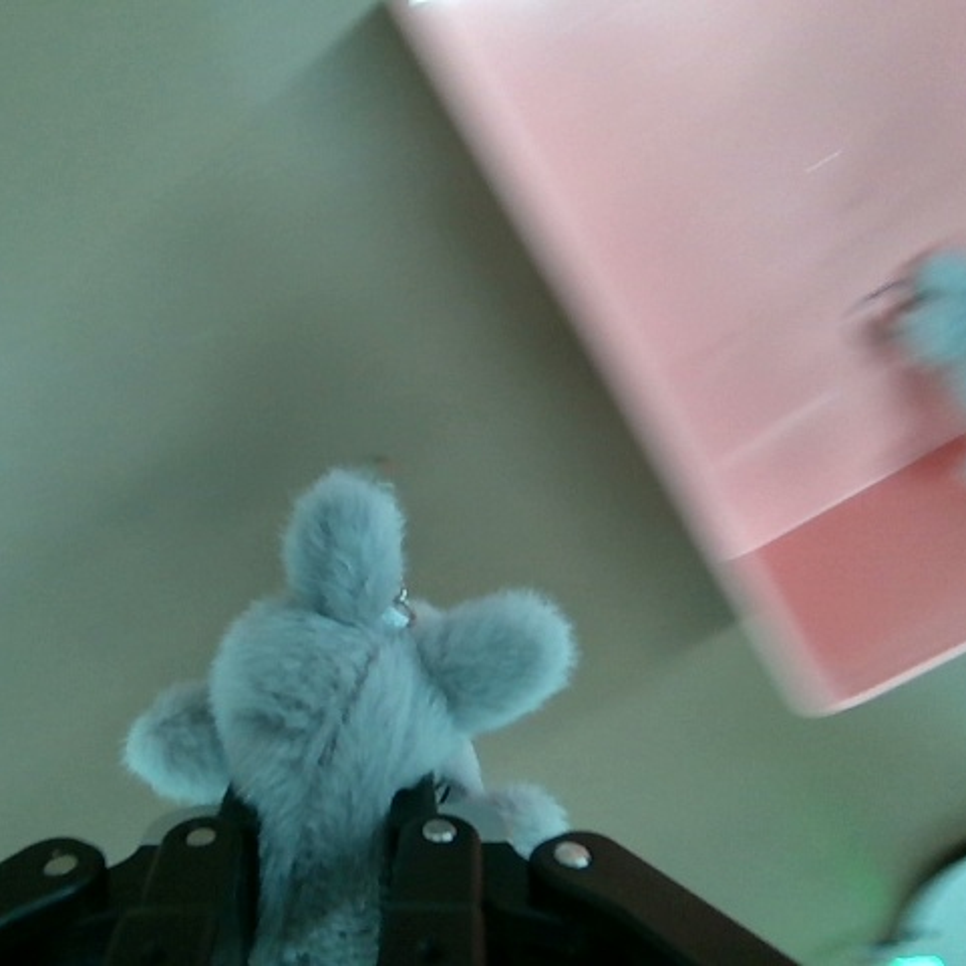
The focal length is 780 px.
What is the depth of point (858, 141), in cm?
31.0
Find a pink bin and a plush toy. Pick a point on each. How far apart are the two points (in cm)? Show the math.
Pink bin: at (717, 170), depth ~ 31.2 cm
Plush toy: at (347, 693), depth ~ 13.5 cm
Difference in the image plane ~ 21.5 cm
Depth difference = 31.2 - 13.5 = 17.7 cm
Total distance = sqrt(difference in the image plane**2 + depth difference**2) = sqrt(21.5**2 + 17.7**2) = 27.8 cm
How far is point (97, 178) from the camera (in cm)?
30.3
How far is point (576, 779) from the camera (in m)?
0.44
